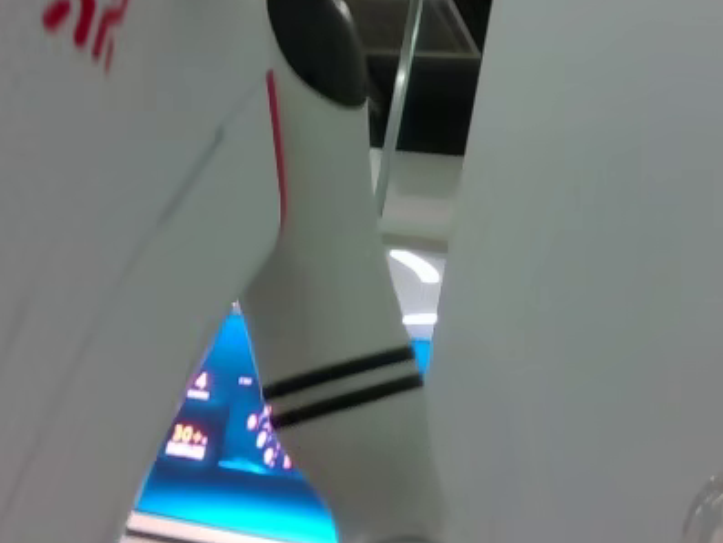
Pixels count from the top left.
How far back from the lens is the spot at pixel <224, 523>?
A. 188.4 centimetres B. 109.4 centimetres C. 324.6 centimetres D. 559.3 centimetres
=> D
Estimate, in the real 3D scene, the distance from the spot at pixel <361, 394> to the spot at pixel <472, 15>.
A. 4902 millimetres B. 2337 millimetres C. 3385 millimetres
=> C
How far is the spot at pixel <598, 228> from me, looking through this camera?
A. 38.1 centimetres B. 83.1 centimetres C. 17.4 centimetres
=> B
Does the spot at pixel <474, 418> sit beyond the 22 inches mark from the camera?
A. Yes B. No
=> A
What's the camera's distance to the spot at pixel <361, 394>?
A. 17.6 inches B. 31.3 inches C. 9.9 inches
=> A
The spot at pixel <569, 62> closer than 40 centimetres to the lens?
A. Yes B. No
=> B
